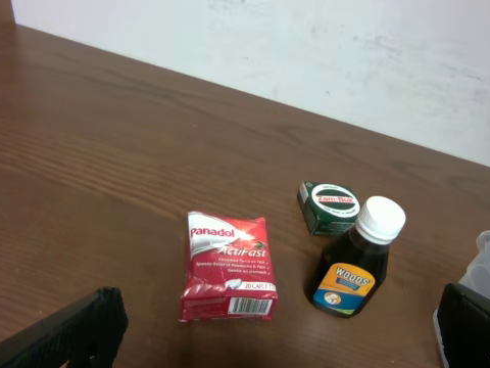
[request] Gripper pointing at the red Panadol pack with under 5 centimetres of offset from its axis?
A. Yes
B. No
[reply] B
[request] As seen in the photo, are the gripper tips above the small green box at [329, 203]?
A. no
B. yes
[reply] A
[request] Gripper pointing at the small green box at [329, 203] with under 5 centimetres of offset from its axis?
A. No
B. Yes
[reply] A
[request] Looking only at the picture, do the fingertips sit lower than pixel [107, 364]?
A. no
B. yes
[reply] A
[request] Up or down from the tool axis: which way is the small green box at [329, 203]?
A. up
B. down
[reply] B
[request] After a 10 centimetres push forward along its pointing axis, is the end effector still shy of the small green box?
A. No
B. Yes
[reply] B
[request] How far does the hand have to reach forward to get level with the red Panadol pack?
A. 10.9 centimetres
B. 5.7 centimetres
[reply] A
